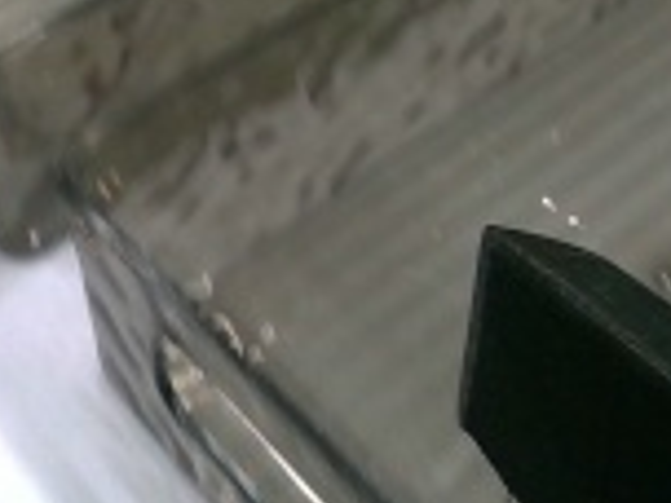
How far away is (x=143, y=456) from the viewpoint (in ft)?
0.74

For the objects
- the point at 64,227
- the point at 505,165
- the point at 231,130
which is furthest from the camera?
the point at 505,165

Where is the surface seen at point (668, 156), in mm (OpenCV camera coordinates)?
(90, -27, 296)

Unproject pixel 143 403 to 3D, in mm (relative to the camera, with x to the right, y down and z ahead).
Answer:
(-44, 35, 217)

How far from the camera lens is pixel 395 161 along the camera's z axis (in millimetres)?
287

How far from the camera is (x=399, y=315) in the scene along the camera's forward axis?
25.7cm

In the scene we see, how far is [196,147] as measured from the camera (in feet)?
0.69

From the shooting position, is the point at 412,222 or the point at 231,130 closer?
the point at 231,130

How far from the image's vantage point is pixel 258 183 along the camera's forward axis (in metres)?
0.24

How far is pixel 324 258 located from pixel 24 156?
86 mm

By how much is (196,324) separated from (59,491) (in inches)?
3.21

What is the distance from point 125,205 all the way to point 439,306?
0.304 feet

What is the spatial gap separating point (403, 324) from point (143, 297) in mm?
94

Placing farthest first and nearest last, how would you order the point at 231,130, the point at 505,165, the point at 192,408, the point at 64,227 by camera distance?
the point at 505,165, the point at 64,227, the point at 231,130, the point at 192,408

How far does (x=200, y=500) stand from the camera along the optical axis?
22.2cm

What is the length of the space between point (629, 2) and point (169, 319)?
223 millimetres

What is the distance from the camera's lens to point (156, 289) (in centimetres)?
16.9

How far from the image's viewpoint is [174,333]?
0.18 m

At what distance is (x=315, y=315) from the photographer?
0.834 ft

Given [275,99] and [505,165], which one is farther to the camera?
[505,165]

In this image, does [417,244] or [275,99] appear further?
[417,244]

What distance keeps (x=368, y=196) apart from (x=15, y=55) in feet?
0.37

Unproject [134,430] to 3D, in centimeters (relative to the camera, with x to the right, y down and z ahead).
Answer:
(-4.9, 4.4, 23.0)
